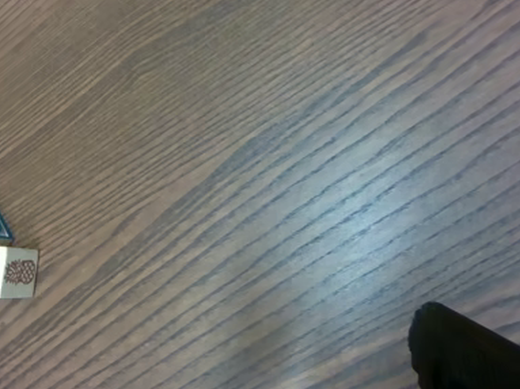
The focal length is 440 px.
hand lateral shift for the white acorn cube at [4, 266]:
11.8 cm to the left
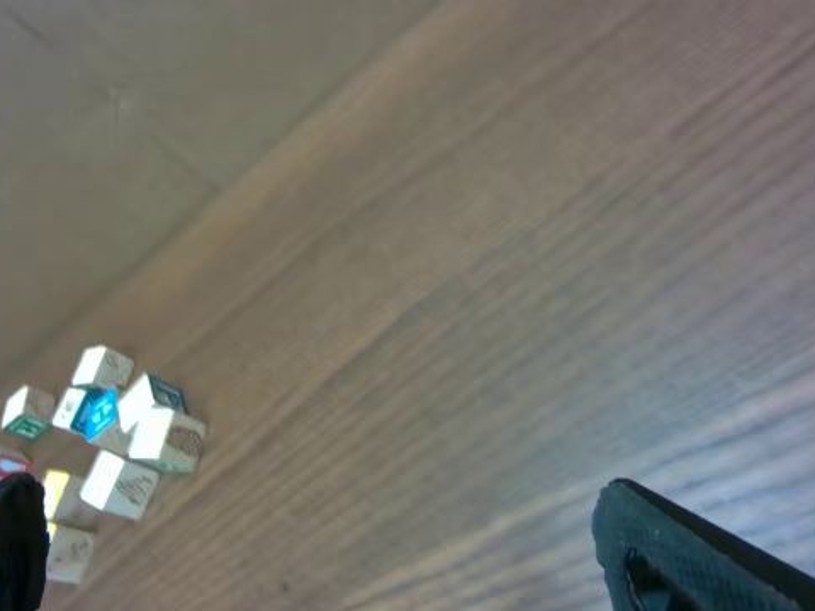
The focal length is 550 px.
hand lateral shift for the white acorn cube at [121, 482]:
13.0 cm to the left
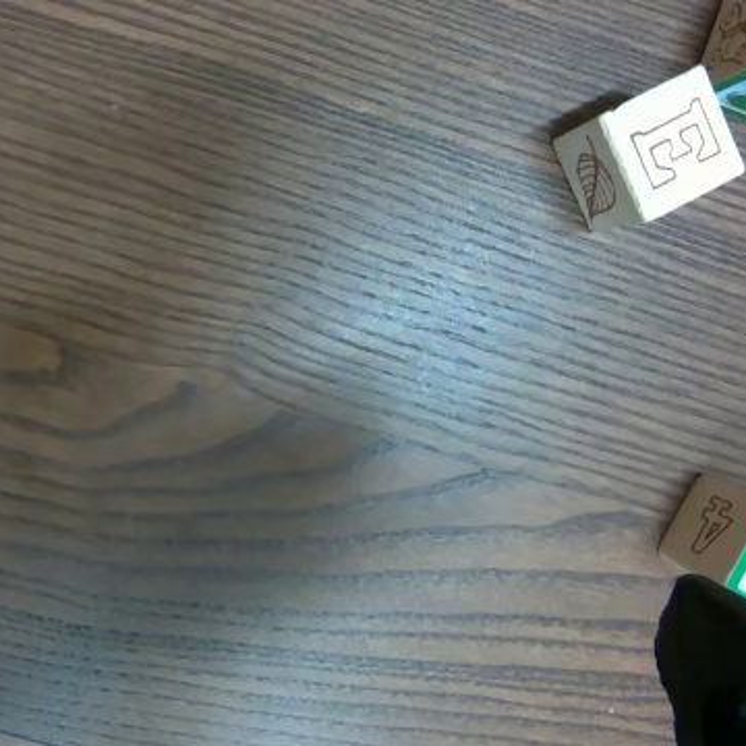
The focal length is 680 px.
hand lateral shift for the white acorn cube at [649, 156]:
9.1 cm to the right
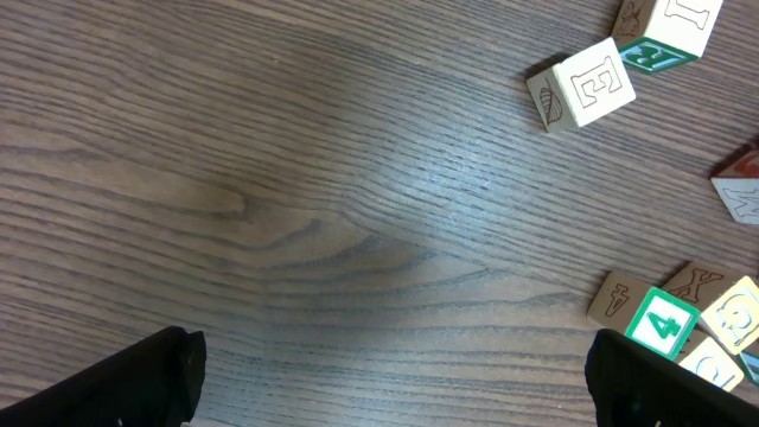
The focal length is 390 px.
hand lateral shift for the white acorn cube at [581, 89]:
9.1 cm to the right
